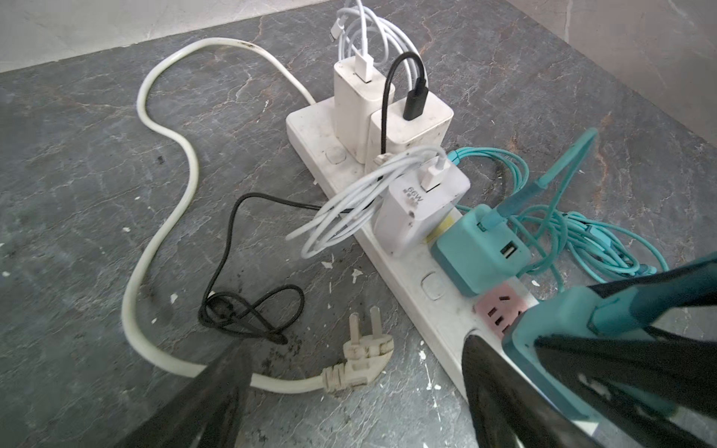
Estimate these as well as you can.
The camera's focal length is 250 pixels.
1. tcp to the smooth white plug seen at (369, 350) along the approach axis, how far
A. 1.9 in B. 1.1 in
A. 1.9 in
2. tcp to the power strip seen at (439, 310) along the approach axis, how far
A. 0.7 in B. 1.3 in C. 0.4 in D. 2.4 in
D. 2.4 in
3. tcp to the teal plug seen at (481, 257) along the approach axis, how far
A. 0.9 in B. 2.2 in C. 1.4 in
B. 2.2 in
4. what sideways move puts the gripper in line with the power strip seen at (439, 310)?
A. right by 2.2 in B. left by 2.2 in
A. right by 2.2 in
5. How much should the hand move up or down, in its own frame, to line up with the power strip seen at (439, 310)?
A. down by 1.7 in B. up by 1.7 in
A. down by 1.7 in
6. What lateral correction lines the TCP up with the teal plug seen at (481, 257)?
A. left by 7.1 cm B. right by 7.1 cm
B. right by 7.1 cm
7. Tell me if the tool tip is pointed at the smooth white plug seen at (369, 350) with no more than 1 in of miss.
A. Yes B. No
B. No
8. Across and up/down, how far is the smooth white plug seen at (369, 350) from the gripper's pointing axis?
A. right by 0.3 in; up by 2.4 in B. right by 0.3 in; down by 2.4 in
B. right by 0.3 in; down by 2.4 in
